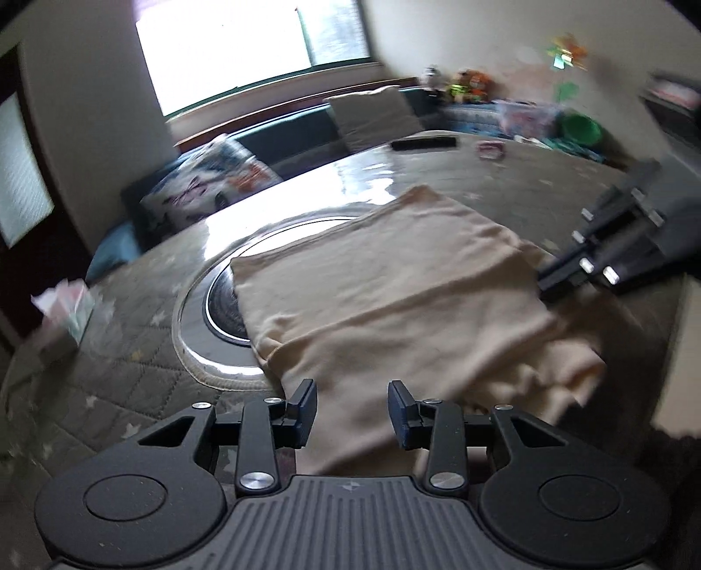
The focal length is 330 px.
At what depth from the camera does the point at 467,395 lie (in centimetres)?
18.0

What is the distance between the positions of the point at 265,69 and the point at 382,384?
2991 mm

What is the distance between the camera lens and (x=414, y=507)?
5.0cm

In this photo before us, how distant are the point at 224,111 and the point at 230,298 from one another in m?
2.456

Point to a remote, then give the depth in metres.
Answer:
[423, 144], 0.672 metres

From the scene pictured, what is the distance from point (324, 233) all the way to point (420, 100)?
2.311m

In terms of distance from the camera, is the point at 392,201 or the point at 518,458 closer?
the point at 518,458

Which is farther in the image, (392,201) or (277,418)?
(392,201)

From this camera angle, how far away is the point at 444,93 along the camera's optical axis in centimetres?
204.3

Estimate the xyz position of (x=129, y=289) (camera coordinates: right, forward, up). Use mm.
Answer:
(-361, 439, 32)

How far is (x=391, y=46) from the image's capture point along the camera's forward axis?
2297 mm

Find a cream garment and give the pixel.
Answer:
[394, 298]

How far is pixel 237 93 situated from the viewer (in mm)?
2067

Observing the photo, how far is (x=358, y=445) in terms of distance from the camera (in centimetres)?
16.6

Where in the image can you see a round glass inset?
(210, 307)

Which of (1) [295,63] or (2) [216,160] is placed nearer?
(2) [216,160]

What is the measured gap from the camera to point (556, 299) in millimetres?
211

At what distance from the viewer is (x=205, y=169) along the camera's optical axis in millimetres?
1449

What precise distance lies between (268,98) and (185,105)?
0.692 metres

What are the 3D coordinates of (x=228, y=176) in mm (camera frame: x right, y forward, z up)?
(-629, 1467, 672)
